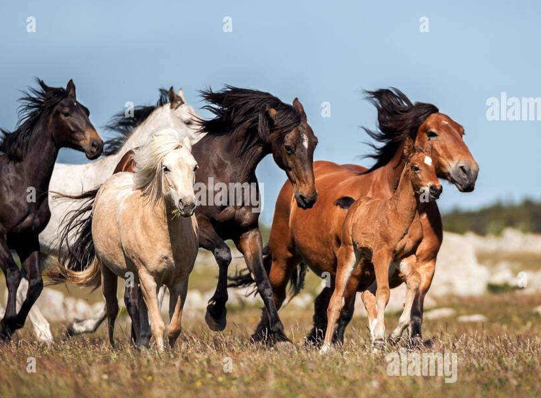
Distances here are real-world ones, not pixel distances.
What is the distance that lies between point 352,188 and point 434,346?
222 cm

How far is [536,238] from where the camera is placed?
38.1m

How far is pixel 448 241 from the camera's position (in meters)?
27.8

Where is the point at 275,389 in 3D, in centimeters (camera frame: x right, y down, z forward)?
(3, 132, 647)

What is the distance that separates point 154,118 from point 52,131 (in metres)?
2.39

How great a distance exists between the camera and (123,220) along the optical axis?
879 cm

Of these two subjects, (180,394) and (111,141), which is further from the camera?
(111,141)

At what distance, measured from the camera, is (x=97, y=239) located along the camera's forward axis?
941 cm

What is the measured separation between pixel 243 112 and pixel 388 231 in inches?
85.5

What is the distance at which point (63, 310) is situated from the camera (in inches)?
773

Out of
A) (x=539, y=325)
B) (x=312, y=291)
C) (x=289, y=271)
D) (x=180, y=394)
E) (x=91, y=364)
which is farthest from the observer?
(x=312, y=291)

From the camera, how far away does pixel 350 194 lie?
422 inches

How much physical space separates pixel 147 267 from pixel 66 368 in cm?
156

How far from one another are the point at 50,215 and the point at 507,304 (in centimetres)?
1201

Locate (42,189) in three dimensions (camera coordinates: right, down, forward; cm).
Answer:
(-251, -11, 1025)

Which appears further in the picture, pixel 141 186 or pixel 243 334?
pixel 243 334

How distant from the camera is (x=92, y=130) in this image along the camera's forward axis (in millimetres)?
10051

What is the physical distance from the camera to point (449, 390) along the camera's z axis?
6519 mm

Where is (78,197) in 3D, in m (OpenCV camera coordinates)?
(-2.21, -0.02, 10.74)

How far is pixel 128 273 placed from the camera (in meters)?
9.09

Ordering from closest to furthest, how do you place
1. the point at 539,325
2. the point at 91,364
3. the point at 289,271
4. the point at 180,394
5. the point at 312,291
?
the point at 180,394, the point at 91,364, the point at 289,271, the point at 539,325, the point at 312,291

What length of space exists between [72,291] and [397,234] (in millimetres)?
17160

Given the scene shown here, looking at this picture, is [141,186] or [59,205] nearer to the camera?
[141,186]
